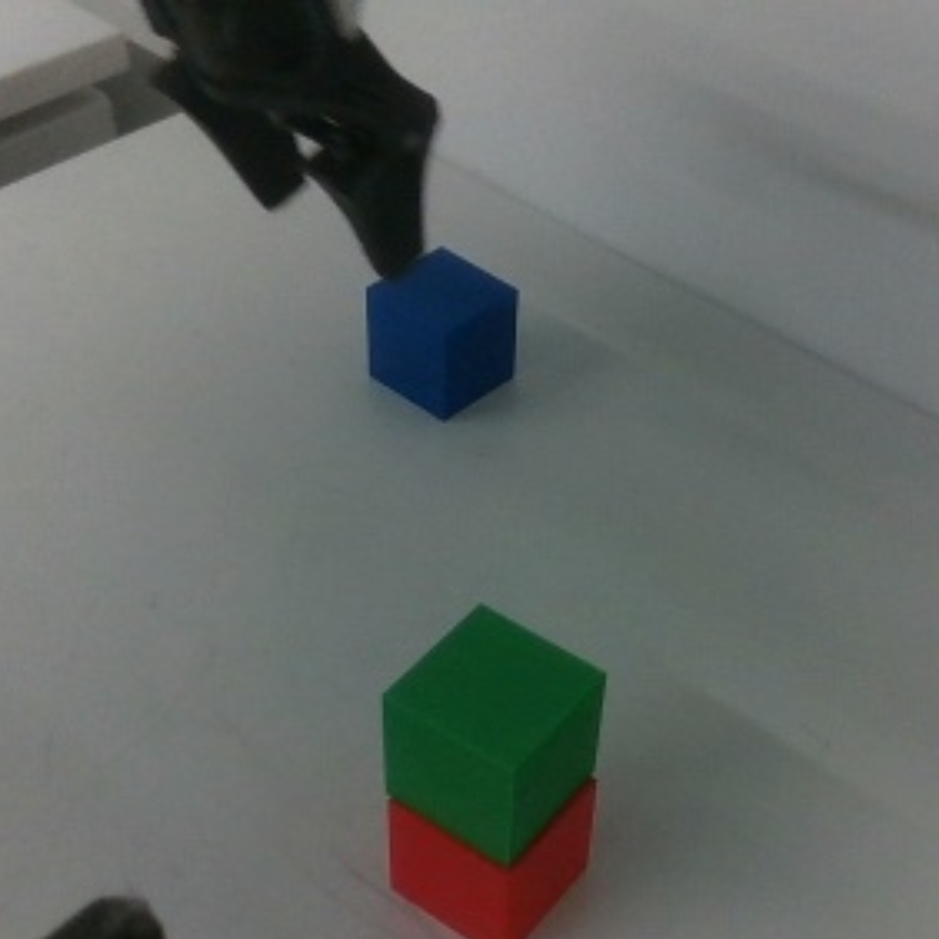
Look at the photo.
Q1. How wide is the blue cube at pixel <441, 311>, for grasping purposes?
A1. 8 cm

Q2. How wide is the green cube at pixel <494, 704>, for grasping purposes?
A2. 7 cm

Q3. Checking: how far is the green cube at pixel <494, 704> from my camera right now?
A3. 46 cm

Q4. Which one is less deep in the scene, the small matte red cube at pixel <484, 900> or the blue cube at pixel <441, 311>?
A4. the small matte red cube

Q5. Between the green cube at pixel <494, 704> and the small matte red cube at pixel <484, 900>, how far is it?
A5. 8 cm

